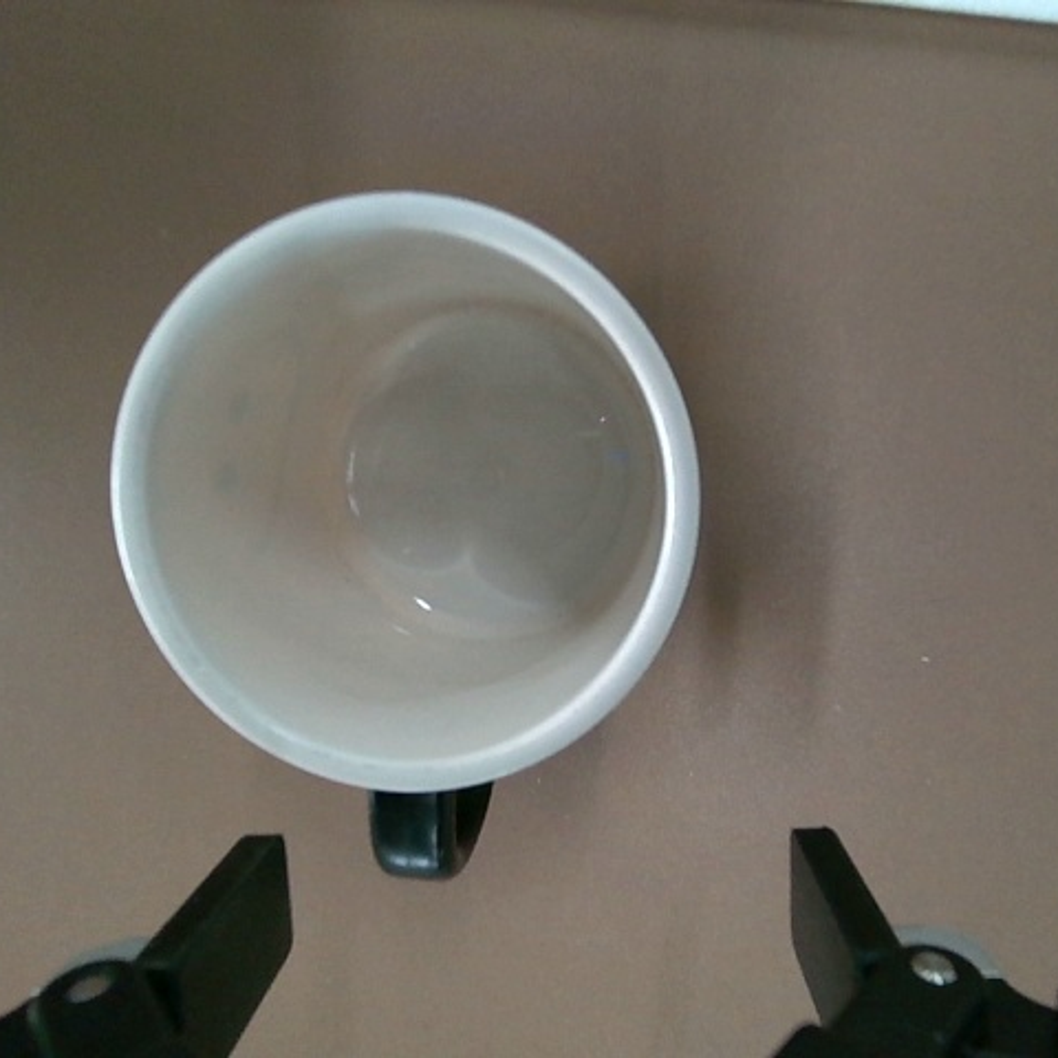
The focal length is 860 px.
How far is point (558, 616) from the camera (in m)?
0.222
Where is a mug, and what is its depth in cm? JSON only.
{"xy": [408, 486], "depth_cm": 22.1}
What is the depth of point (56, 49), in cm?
21.3
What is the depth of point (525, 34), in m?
0.207
